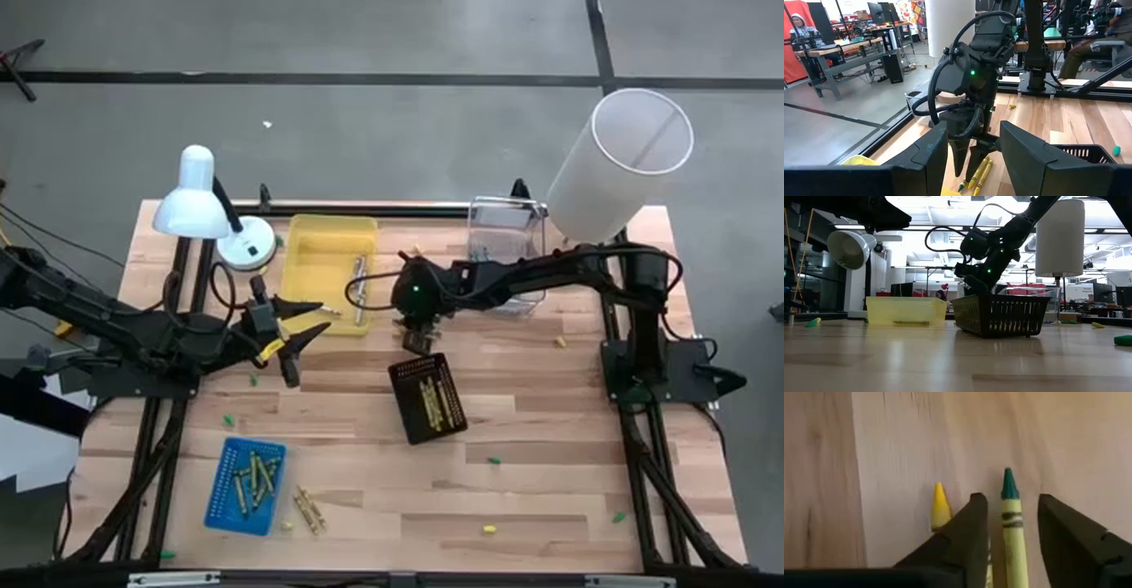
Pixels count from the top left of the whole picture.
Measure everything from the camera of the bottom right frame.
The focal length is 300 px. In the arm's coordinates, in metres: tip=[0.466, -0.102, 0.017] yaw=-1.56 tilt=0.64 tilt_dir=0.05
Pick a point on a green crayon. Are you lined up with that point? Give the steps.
Green crayon: at (1011, 531)
Where the gripper would land, going straight down: (1016, 510)
Gap right in the image ≈ -0.002 m
Gap up in the image ≈ -0.008 m
Image right, in the arm's axes = (cos(yaw), sin(yaw)) = (cos(-1.56), sin(-1.56)) = (0.011, -1.000)
Image up, in the arm's axes = (-sin(yaw), cos(yaw)) = (1.000, 0.011)
Move = gap right × image right + gap up × image up = -0.002 × (0.011, -1.000) + (-0.008) × (1.000, 0.011) = (-0.008, 0.002) m
Target = tip + move = (0.466, -0.102) + (-0.008, 0.002) = (0.458, -0.100) m
Distance to move = √((-0.008)² + 0.002²) = 0.008 m
Lined up (within 0.02 m)? 0.008 < 0.02, so yes
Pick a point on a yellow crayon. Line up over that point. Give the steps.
Yellow crayon: at (940, 508)
Where the gripper would land, going straight down: (1016, 510)
Gap right in the image ≈ -0.032 m
Gap up in the image ≈ 0.001 m
Image right, in the arm's axes = (cos(yaw), sin(yaw)) = (cos(-1.56), sin(-1.56)) = (0.011, -1.000)
Image up, in the arm's axes = (-sin(yaw), cos(yaw)) = (1.000, 0.011)
Move = gap right × image right + gap up × image up = -0.032 × (0.011, -1.000) + 0.001 × (1.000, 0.011) = (0.001, 0.032) m
Target = tip + move = (0.466, -0.102) + (0.001, 0.032) = (0.467, -0.070) m
Distance to move = √(0.001² + 0.032²) = 0.032 m
Lined up before moving (within 0.02 m)? 0.032 ≥ 0.02, so no
